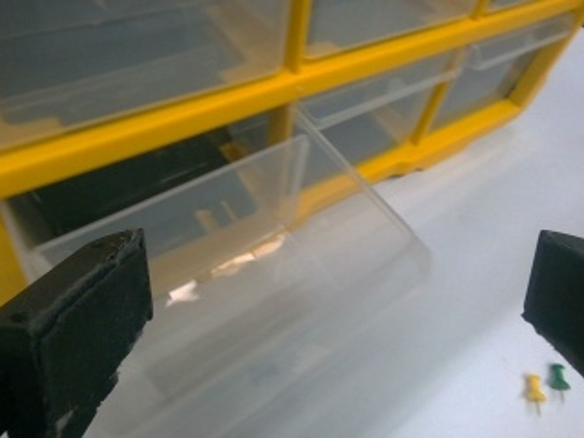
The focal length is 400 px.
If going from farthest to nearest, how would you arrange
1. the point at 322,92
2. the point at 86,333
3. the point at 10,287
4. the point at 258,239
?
the point at 258,239 > the point at 322,92 > the point at 10,287 > the point at 86,333

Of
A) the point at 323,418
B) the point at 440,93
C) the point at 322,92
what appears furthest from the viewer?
the point at 440,93

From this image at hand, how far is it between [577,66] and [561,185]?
0.213 m

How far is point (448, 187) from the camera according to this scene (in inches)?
12.09

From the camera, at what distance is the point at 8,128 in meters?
0.122

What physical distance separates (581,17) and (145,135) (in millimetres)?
309

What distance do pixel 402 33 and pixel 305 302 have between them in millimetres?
155

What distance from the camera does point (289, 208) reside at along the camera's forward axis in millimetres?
219

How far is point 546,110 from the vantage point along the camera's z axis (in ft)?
1.258

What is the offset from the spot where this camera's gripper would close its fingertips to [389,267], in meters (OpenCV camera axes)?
(0.021, 0.009, 0.023)

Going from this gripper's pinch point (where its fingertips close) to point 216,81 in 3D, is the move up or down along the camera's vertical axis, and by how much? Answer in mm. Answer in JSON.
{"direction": "up", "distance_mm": 60}

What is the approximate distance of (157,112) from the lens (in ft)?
0.479

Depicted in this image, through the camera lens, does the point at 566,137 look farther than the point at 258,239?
Yes

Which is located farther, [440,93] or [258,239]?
[440,93]

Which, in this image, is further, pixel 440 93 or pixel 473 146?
pixel 473 146

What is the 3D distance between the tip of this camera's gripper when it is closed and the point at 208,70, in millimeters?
83

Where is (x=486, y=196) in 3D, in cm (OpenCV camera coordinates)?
(15.2, -1.8, 30.6)

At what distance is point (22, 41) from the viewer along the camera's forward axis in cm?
10.8

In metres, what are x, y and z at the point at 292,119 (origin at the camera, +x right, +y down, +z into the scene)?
(0.001, -0.045, 0.181)

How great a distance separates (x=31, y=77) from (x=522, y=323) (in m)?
0.278

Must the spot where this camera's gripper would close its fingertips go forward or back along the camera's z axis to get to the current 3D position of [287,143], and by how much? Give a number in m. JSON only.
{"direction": "forward", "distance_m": 0.055}

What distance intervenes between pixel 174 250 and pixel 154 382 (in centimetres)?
7.4

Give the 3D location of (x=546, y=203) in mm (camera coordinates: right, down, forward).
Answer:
(203, -12, 308)

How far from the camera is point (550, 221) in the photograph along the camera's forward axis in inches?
11.72

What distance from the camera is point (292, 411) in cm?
20.3

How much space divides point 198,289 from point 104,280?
0.172 meters

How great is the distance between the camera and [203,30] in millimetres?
134
